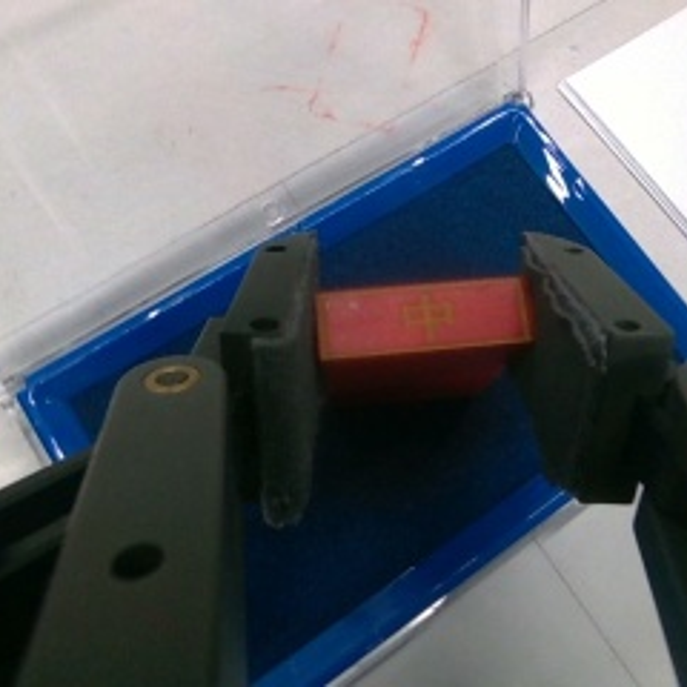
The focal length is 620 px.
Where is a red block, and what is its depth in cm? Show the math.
Location: (419, 339)
Endpoints: (318, 349), (530, 333)
Apparent size = √((530 − 318)² + (349 − 333)²) = 213 px
Real size ≈ 3.3 cm
Depth = focal length × real size ÷ apparent size = 620 × 3.3 ÷ 213 = 9.6 cm
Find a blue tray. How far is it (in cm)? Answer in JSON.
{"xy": [430, 493], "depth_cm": 12.7}
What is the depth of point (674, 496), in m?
0.074
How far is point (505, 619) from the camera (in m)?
0.134
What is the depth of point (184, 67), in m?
0.166
